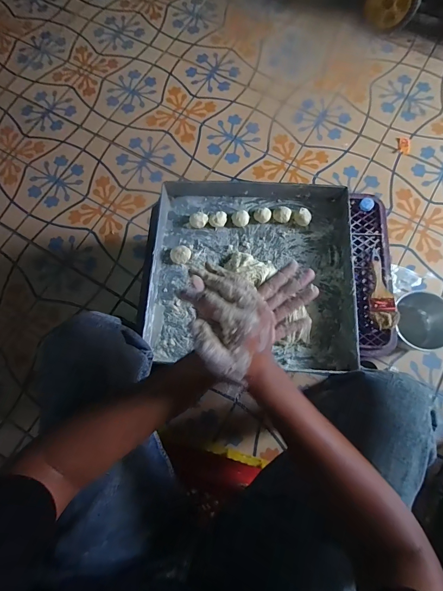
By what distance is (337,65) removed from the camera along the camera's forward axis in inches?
48.82

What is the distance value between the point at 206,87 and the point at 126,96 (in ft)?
1.101

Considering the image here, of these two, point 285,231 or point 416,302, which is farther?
point 416,302

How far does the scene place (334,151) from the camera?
1.174 metres

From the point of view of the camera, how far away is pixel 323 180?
1.130 metres

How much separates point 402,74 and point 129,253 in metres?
1.324

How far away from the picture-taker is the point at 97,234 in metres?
1.110

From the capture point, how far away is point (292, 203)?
2.619ft

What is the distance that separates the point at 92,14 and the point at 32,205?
995mm

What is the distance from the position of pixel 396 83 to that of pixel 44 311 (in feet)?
5.330

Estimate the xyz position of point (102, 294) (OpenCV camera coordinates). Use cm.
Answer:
(-41.4, -0.3, 106.6)

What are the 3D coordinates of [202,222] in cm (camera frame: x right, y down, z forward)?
(-4.7, -18.5, 77.4)

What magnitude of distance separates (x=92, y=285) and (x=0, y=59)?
116.6 cm

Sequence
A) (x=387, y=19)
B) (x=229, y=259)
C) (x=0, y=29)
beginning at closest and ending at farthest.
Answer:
(x=229, y=259) < (x=387, y=19) < (x=0, y=29)

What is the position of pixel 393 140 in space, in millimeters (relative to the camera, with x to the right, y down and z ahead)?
(664, -597, 1177)

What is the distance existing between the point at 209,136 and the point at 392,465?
1199mm

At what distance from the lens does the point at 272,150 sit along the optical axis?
1.176m

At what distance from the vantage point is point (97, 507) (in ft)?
1.410

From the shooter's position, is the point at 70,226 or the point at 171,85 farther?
the point at 171,85

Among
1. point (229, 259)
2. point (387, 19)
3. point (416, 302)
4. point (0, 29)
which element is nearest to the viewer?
point (229, 259)

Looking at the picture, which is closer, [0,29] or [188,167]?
[188,167]

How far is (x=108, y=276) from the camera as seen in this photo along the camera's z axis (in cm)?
108.0

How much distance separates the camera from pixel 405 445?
394 mm
